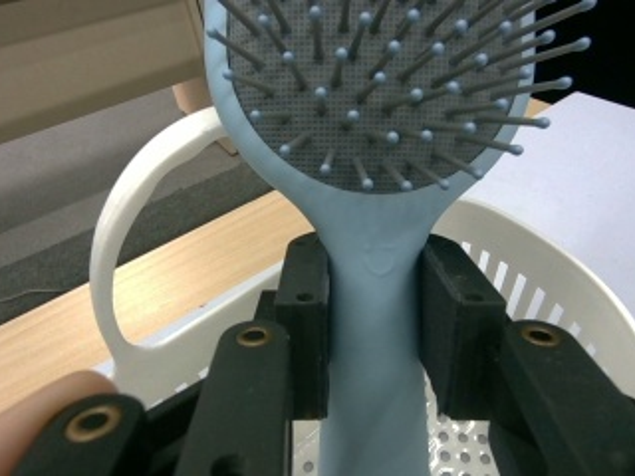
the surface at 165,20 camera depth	137.1 cm
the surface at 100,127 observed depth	213.8 cm
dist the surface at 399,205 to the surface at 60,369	27.5 cm
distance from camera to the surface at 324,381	8.1 cm
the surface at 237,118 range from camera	8.6 cm
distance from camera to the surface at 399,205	8.8 cm
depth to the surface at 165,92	237.8 cm
